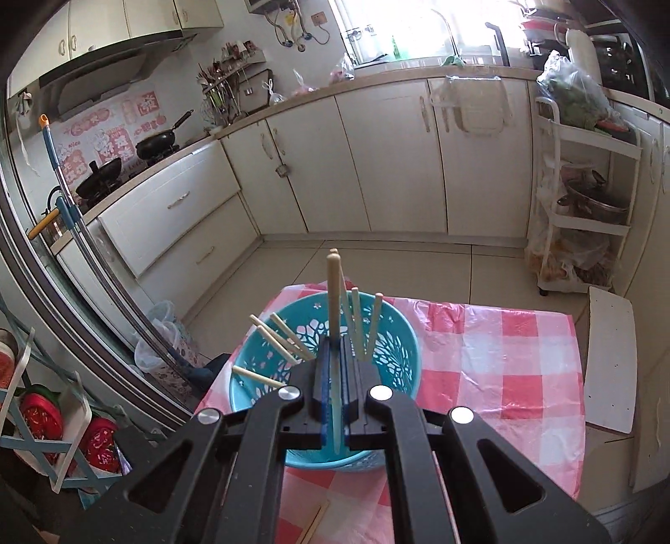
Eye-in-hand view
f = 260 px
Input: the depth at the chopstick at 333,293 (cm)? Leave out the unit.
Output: 10.7
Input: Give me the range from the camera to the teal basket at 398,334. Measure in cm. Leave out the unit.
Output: 17.8
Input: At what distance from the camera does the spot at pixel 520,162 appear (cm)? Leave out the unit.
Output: 68.8
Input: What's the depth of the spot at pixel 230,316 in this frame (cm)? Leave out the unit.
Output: 118.8
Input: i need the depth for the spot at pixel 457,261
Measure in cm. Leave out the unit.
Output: 103.1
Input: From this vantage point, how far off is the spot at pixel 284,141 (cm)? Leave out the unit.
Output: 106.4
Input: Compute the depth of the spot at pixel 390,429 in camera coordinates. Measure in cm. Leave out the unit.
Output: 6.4
